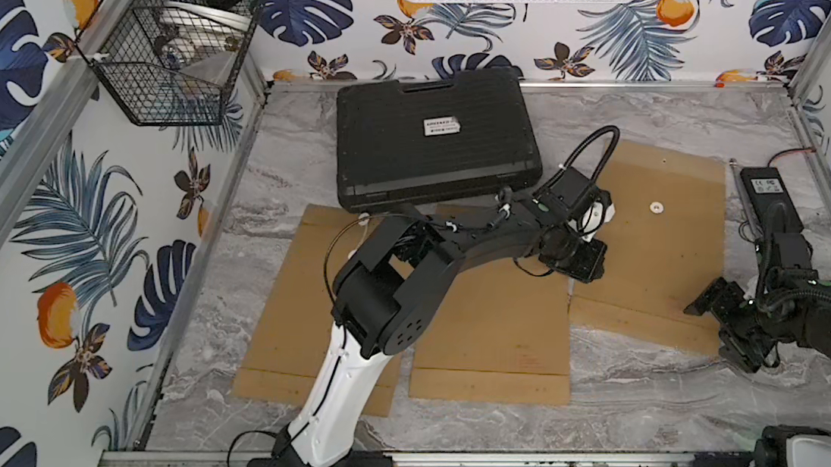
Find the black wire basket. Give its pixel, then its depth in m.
(164, 41), 0.853 m
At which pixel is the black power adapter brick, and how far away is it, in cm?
(768, 188), 104.4 cm
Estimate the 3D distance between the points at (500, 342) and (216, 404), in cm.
42.9
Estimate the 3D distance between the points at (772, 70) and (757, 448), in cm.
84.4
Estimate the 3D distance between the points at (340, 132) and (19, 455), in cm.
62.4
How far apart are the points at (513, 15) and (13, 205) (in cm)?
84.0
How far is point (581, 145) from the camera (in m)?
0.810
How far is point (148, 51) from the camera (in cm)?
83.1
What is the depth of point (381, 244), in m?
0.576
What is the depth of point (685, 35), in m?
1.178
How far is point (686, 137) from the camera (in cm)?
115.6
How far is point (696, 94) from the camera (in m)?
1.231
